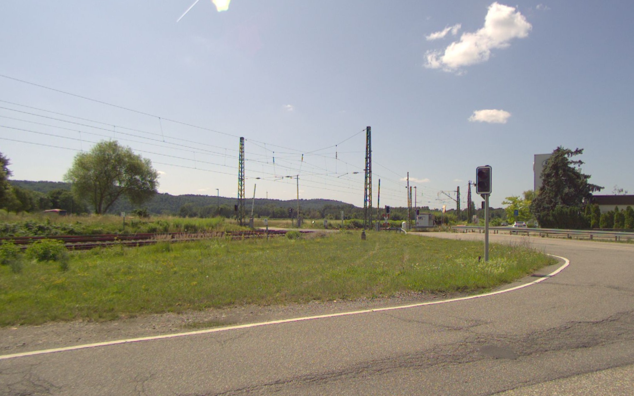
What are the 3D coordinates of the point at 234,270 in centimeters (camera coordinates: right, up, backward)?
(-209, -174, -1020)

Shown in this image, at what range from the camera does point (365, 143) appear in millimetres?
44484

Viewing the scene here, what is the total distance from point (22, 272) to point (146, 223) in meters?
29.2

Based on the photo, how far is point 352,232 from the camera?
36626 millimetres

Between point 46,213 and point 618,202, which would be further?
point 618,202

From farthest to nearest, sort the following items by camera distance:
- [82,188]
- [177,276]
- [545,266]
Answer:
[82,188], [545,266], [177,276]

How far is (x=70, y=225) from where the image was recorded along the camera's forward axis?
32.2m

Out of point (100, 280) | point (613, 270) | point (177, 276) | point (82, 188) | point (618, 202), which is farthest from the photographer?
point (82, 188)

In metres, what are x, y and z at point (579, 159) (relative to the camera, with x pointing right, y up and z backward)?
(30.98, 4.31, -48.09)

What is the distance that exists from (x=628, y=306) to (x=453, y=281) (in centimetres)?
306

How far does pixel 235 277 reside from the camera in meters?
9.26

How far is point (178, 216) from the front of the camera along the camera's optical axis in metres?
43.6

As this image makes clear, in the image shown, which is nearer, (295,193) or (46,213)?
(46,213)

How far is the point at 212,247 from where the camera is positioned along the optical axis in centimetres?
2183

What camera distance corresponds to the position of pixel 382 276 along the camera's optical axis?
370 inches

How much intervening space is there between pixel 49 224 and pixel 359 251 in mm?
26713

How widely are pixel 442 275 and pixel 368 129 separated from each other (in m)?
36.3

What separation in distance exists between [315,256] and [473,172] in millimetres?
5996

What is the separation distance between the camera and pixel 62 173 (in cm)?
6407

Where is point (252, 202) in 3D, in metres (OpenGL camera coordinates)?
(-8.29, -0.53, -52.02)

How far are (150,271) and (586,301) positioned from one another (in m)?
9.74

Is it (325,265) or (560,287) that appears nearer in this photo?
(560,287)

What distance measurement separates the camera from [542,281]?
9.17m
